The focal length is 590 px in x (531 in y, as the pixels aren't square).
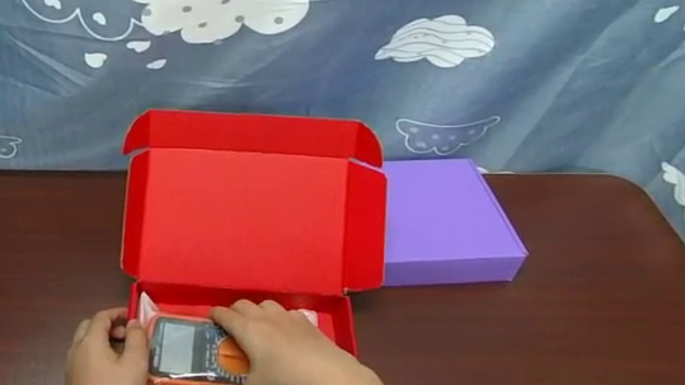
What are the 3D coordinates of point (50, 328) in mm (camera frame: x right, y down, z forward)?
(-316, 172, 604)

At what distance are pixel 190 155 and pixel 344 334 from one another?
0.909ft

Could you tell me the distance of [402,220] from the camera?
746mm

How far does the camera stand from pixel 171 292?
629mm

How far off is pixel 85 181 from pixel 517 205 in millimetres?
619

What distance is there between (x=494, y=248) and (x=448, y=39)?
27.1cm

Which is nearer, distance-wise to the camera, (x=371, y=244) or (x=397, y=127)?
(x=371, y=244)

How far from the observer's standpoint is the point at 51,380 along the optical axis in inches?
22.38

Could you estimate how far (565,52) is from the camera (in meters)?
0.753

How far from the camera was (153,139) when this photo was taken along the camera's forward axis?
617 millimetres

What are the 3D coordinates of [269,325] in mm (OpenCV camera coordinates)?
(-67, 137, 555)

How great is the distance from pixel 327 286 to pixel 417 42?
32.8cm

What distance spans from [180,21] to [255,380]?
370 mm

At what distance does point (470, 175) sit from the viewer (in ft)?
2.656

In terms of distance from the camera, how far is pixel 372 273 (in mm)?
648

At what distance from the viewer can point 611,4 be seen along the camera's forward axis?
0.706 meters

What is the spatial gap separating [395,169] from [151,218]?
316 mm

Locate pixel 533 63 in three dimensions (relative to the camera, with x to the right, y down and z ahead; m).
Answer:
(0.211, -0.166, 0.754)

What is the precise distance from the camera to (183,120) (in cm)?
62.4
